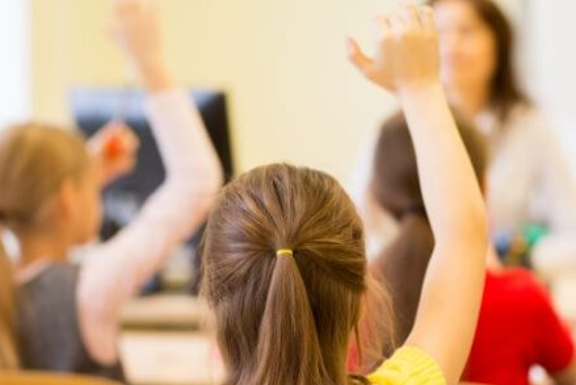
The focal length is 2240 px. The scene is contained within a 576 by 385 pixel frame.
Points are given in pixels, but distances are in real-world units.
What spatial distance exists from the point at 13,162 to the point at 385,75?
168 centimetres

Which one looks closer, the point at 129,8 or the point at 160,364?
the point at 129,8

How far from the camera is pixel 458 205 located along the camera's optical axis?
7.97ft

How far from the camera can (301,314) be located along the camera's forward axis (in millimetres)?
2131

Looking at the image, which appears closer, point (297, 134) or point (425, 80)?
point (425, 80)

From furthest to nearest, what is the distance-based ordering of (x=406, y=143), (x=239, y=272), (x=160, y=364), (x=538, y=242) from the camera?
(x=538, y=242), (x=160, y=364), (x=406, y=143), (x=239, y=272)

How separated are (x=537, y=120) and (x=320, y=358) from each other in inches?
142

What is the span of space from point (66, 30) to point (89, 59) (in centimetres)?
40

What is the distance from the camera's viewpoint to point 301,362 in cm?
215

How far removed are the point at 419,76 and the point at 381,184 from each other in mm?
1020

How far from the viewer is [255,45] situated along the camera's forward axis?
8.00 meters

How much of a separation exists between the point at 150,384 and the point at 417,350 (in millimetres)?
2154

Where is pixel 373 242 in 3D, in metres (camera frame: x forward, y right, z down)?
(4.37, 0.17, 0.10)

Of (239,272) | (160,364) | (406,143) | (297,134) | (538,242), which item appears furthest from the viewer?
(297,134)

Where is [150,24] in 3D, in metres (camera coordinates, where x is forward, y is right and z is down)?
(3.58, -0.22, -0.27)

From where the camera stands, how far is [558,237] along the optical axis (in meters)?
5.71

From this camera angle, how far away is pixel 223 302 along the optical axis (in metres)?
2.22

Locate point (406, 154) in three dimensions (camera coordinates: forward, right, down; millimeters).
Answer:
(3415, 180, -58)

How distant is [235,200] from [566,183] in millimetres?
3515

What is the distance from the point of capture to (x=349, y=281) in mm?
2220

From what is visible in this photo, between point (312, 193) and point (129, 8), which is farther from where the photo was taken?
point (129, 8)

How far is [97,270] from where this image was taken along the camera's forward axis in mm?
3963

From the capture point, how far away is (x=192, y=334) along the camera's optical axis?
545cm
